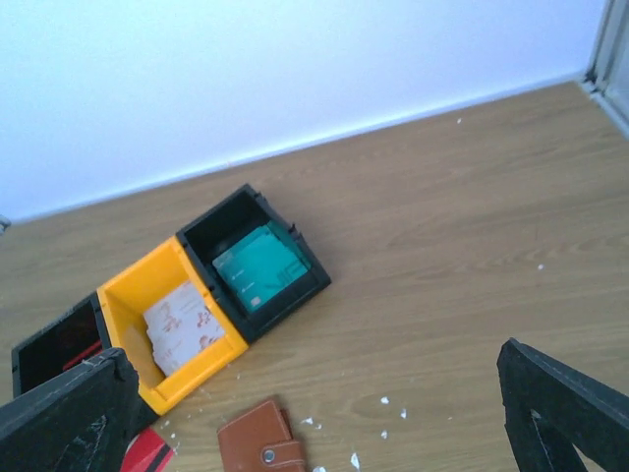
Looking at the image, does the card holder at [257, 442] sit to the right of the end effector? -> No
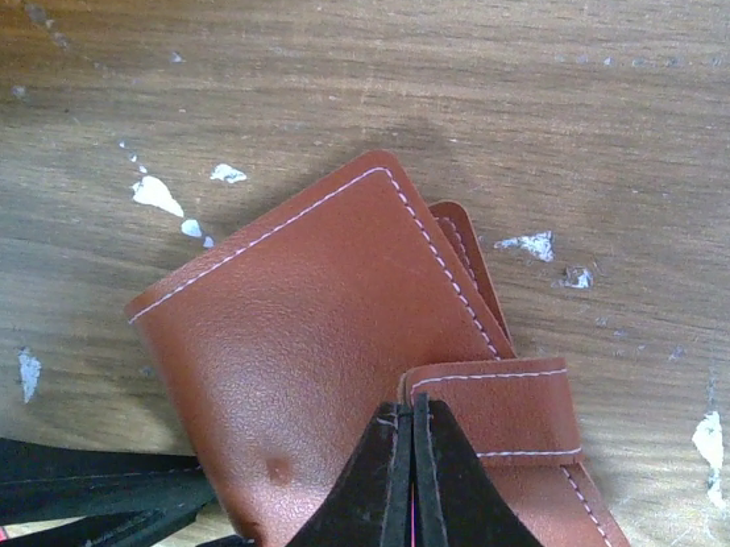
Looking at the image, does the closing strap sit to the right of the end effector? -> Yes
